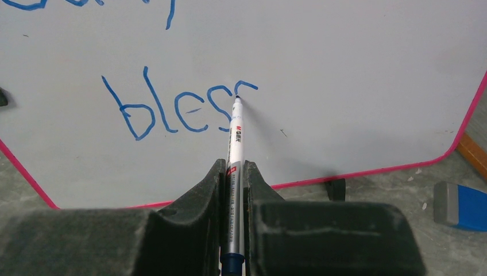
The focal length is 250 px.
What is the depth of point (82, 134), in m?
0.207
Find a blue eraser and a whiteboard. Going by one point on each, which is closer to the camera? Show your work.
Blue eraser: at (460, 201), depth: about 25.6 cm
Whiteboard: at (354, 74), depth: about 19.4 cm
Comparison: 19.4 < 25.6
Answer: whiteboard
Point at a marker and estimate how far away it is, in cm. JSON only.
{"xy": [232, 259], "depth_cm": 9.7}
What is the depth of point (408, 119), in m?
0.219
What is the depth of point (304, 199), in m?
0.280
